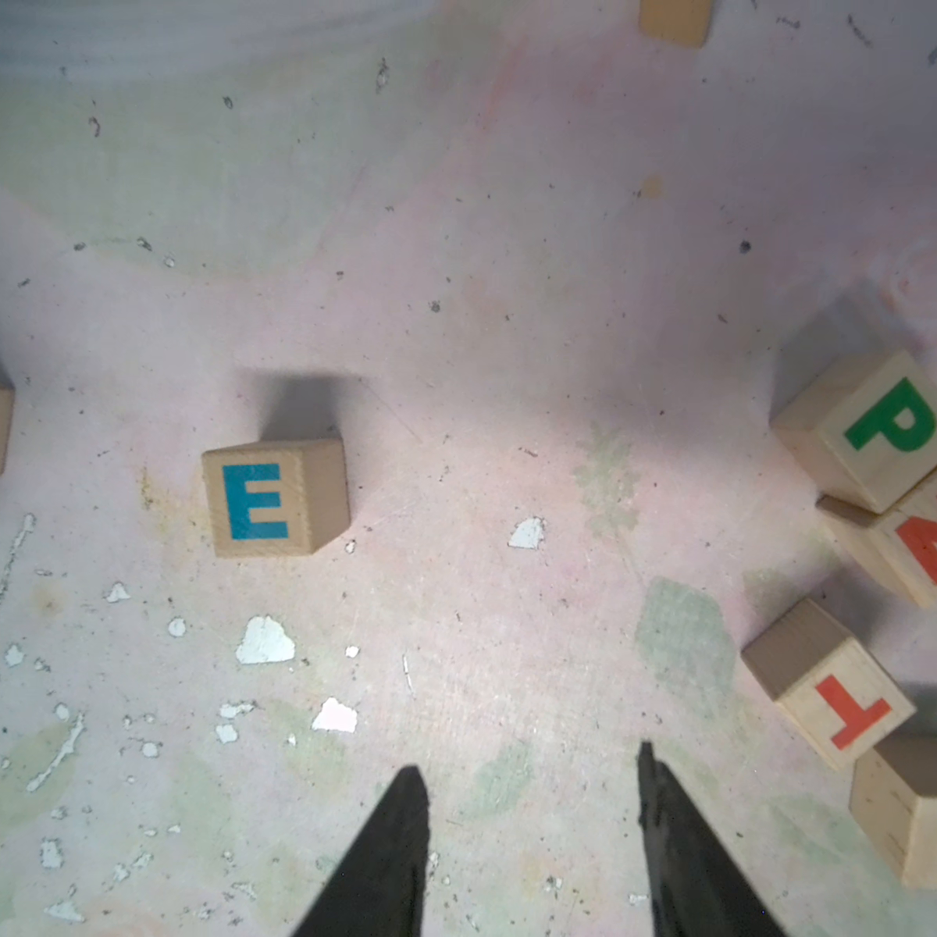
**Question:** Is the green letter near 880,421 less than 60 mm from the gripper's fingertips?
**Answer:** No.

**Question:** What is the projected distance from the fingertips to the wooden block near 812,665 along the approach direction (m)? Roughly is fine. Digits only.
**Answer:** 0.05

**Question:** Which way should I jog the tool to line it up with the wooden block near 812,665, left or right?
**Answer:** right

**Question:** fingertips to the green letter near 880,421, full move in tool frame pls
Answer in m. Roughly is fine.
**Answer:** right 0.09; up 0.04; forward 0.07

